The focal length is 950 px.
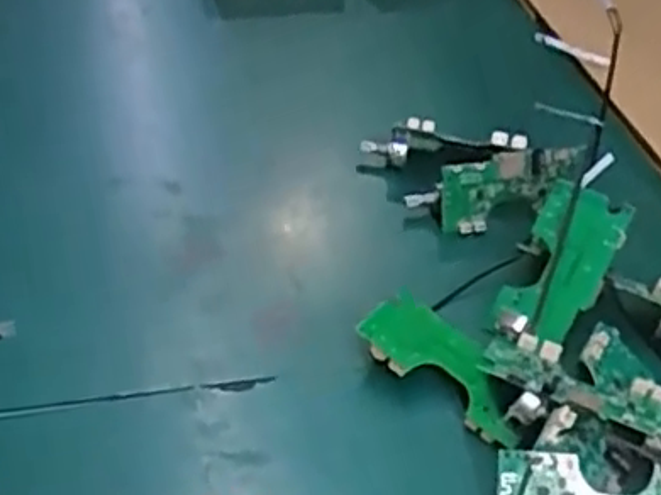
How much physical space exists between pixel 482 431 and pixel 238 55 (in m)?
0.430

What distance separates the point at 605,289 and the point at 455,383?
0.095 metres

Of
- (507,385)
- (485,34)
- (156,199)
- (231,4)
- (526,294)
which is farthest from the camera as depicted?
(156,199)

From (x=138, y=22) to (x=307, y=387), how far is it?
0.385m

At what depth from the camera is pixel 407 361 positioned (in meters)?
0.432

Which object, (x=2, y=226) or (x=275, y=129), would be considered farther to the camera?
(x=2, y=226)

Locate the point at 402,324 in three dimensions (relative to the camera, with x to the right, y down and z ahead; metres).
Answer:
(0.033, 0.035, 0.437)

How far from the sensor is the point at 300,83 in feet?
2.616

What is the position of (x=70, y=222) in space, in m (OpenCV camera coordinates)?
(-0.261, -0.025, 0.938)

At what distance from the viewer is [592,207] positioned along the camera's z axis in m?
0.463

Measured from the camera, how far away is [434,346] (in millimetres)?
438

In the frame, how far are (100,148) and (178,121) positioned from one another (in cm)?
8.3

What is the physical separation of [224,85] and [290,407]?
431 mm

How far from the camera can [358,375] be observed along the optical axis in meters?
0.435

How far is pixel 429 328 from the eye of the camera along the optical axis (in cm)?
44.2

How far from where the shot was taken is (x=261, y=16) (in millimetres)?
701

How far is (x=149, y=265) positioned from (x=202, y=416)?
55.4 centimetres

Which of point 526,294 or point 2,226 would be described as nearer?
point 526,294

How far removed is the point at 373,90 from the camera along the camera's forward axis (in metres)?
0.810

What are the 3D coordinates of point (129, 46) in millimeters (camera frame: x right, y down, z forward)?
(-158, -158, 738)

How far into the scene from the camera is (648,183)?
1.705 ft

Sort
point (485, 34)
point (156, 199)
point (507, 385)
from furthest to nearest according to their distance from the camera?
point (156, 199), point (485, 34), point (507, 385)

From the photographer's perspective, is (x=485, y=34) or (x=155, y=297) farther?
(x=155, y=297)
